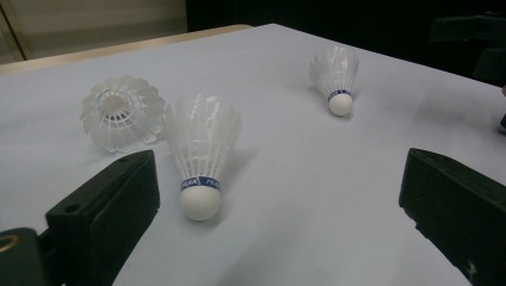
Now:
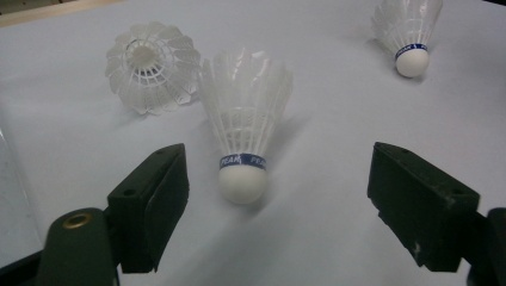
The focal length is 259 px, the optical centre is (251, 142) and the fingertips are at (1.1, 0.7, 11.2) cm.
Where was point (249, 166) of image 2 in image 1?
[205, 186]
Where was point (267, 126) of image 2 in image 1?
[221, 155]
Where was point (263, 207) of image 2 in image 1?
[218, 224]
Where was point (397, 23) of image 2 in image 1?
[327, 74]
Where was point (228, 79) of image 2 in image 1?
[187, 118]
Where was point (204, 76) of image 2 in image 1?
[167, 117]
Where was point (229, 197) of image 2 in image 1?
[189, 214]
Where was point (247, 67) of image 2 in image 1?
[202, 109]
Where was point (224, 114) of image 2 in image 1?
[184, 147]
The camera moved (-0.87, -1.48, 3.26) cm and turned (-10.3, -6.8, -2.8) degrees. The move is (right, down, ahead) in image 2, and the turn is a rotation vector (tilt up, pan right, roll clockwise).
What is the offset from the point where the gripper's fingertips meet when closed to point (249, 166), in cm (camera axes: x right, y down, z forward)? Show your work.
Match in image 1: (205, 186)
Lens distortion: small
Corrected for the turn = (205, 186) rotated by (10.3, 6.8, 2.8) degrees = (236, 137)
Disparity in y = 137 - 166 = -29 px
Pixels from centre = 137 - 142 = -5 px
Depth = (focal length * move down - pixels from centre * move ahead) / disparity = (259 * (-1.48) - (-5) * 3.26) / (-29) = (-383.32 - (-16.3)) / (-29) = -367.02 / (-29) = 12.7 cm
Right of the camera = (x - centre x) * depth / focal length = (249 - 251) * 12.7 / 259 = -0.1 cm
Down from the camera = (y - centre y) * depth / focal length = (166 - 142) * 12.7 / 259 = 1.2 cm
Offset = (right, down, depth) - fingertips = (-0.1, 1.2, 12.7) - (1.1, 0.7, 11.2) = (-1.2, 0.5, 1.5) cm
Would closing now pinch that exact spot? maybe
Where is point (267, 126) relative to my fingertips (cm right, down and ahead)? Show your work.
Match in image 1: (221, 155)
Lens distortion: small
Corrected for the turn = (221, 155) rotated by (10.3, 6.8, 2.8) degrees = (252, 108)
Disparity in y = 108 - 126 = -18 px
Pixels from centre = 108 - 142 = -34 px
Depth = (focal length * move down - pixels from centre * move ahead) / disparity = (259 * (-1.48) - (-34) * 3.26) / (-18) = (-383.32 - (-110.84)) / (-18) = -272.48 / (-18) = 15.1 cm
Right of the camera = (x - centre x) * depth / focal length = (267 - 251) * 15.1 / 259 = 0.9 cm
Down from the camera = (y - centre y) * depth / focal length = (126 - 142) * 15.1 / 259 = -0.9 cm
Offset = (right, down, depth) - fingertips = (0.9, -0.9, 15.1) - (1.1, 0.7, 11.2) = (-0.2, -1.6, 3.9) cm
Would closing now pinch that exact spot? no
